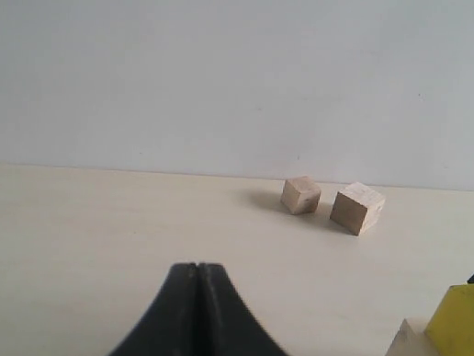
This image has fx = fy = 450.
> Planning a pinch grasp on the small wood cube at 358,205: how wide is it, in centimetres? Round it. Digits only.
7
> which of the small wood cube at 358,205 and the yellow cube at 458,330 does the camera see from farther away
small wood cube
